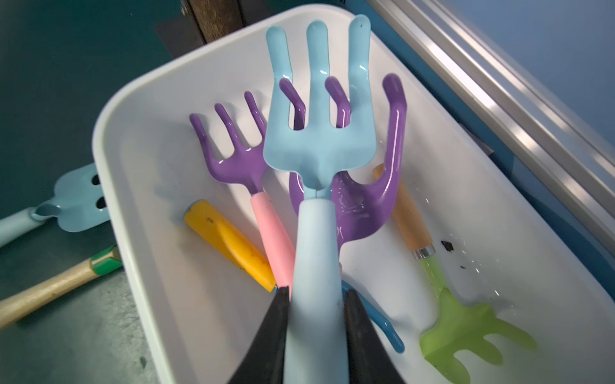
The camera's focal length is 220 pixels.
The camera is separated from the spot at (155, 324) by 12 centimetres.
The camera is separated from the spot at (202, 266) by 18 centimetres.
The camera is separated from the spot at (247, 190) by 22 centimetres.
The camera is separated from the spot at (153, 103) by 18 centimetres.
The camera is separated from the spot at (118, 354) by 18 centimetres.
The camera is separated from the spot at (351, 329) by 7 centimetres.
The depth of the spot at (166, 186) is 18 centimetres.
